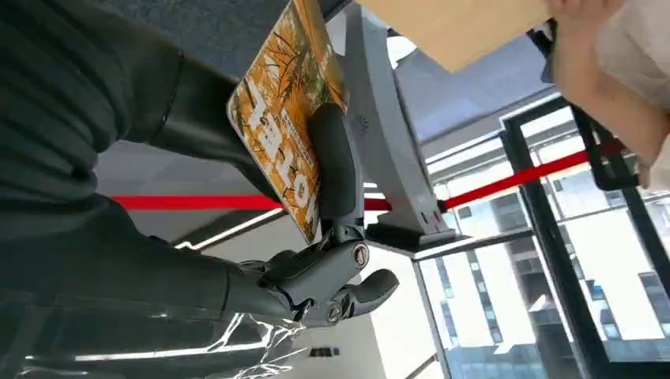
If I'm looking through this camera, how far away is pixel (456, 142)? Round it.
~331 centimetres
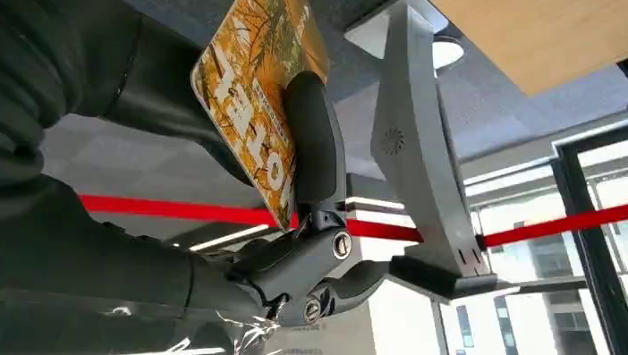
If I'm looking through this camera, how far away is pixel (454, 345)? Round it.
~349 centimetres
